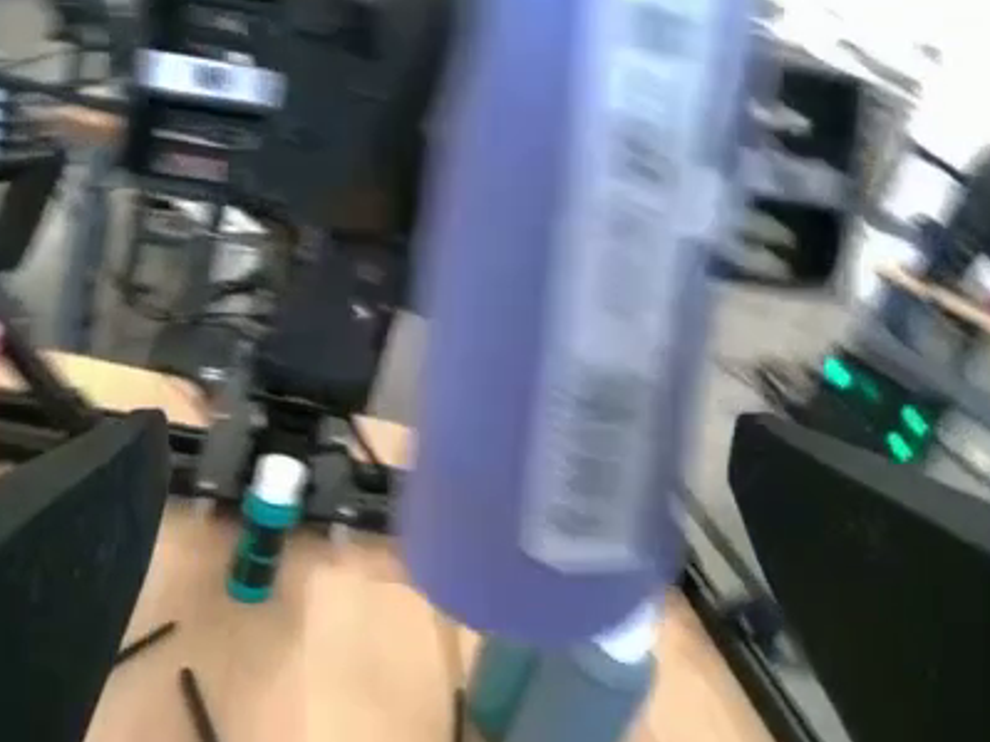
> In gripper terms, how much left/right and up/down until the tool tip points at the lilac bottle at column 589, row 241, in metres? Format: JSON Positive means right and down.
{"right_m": 0.017, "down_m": -0.026}
